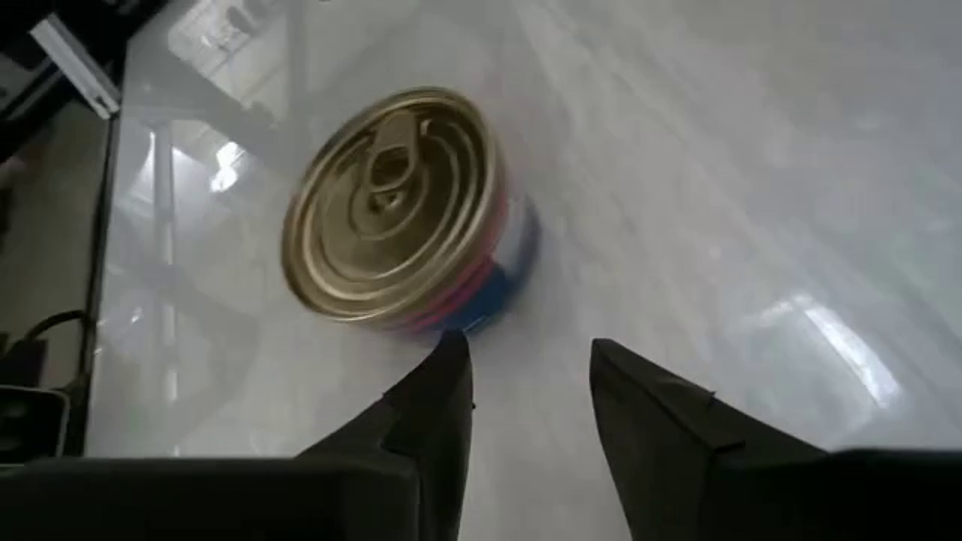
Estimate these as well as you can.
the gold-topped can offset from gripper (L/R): 33 millimetres left
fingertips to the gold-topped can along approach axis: 45 millimetres
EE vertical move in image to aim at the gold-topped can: Up
